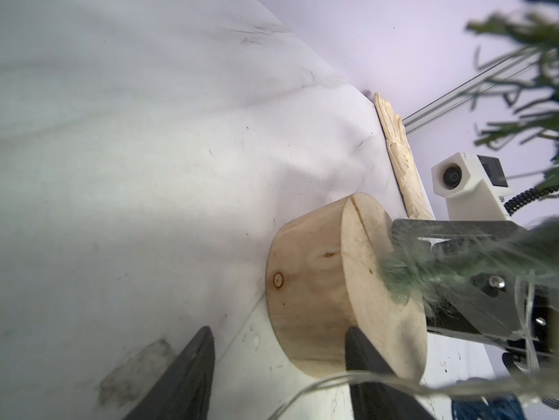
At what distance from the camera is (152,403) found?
0.197 ft

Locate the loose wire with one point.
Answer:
(318, 385)

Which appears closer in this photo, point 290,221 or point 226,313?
point 226,313

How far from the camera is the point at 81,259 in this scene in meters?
0.08

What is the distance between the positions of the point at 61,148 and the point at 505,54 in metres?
0.69

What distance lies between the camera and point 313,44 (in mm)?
336

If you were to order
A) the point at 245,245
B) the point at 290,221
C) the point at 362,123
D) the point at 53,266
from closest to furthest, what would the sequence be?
the point at 53,266, the point at 245,245, the point at 290,221, the point at 362,123

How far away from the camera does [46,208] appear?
0.257 ft

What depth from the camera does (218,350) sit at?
8.1 cm

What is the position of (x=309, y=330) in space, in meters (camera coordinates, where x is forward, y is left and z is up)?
(0.110, -0.014, -0.053)

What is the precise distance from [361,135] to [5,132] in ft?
1.10

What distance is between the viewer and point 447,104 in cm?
54.3

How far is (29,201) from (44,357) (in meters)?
0.04

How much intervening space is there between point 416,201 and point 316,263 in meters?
0.37

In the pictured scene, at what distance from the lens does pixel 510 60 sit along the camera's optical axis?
464 mm

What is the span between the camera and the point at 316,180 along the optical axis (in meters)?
0.20

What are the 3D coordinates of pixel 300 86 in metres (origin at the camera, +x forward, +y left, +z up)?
(0.241, -0.022, 0.120)

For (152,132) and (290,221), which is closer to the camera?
(152,132)
